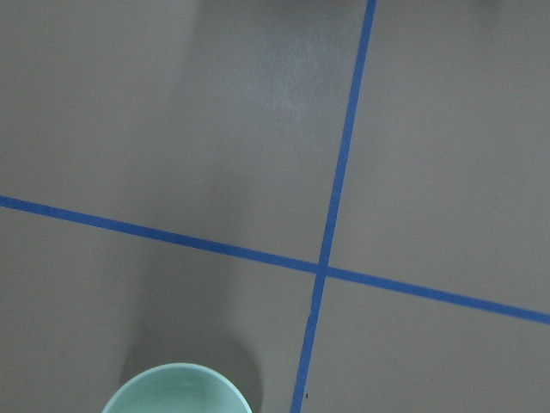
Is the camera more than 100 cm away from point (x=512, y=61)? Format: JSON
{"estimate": false}

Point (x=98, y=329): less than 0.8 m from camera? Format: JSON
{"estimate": true}

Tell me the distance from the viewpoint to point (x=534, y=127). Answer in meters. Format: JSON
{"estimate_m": 0.451}

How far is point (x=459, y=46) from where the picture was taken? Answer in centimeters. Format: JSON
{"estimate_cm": 46.0}

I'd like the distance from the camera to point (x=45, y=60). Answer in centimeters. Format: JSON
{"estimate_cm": 42.6}

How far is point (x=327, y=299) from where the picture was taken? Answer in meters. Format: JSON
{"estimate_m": 0.407}

